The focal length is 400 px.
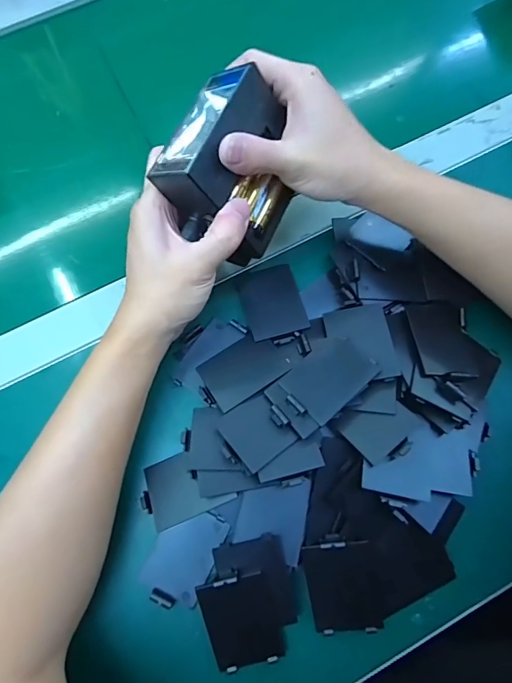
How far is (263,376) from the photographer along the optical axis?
0.991 feet

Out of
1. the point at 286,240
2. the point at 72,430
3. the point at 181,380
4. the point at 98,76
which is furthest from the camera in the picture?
the point at 98,76

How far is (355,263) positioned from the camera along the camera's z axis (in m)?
0.317

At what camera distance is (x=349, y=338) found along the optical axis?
0.303 meters

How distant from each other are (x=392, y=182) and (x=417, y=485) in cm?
20.0

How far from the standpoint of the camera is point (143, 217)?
0.253 m

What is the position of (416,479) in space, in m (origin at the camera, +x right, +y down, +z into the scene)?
(0.108, 0.093, 0.271)

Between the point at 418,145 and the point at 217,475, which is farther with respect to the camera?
the point at 418,145

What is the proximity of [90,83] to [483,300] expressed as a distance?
1.833ft

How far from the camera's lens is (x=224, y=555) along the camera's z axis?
0.871 ft

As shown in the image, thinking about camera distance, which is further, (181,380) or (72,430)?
(181,380)

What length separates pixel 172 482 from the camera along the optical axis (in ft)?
0.922

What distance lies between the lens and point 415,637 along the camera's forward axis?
0.907 ft

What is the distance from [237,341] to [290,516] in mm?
133

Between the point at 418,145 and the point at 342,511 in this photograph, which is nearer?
the point at 342,511

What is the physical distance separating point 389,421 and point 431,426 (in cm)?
3.3

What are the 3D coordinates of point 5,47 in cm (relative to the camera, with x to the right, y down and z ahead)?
(-29.9, -35.0, 48.1)

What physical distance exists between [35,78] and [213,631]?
64.5cm

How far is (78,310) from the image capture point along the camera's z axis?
352mm

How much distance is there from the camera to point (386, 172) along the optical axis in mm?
263

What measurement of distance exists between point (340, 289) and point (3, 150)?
54.7 centimetres

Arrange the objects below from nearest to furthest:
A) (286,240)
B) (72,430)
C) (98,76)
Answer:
(72,430) → (286,240) → (98,76)

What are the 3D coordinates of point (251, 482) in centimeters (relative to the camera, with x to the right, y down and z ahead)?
(-0.3, 9.4, 27.0)
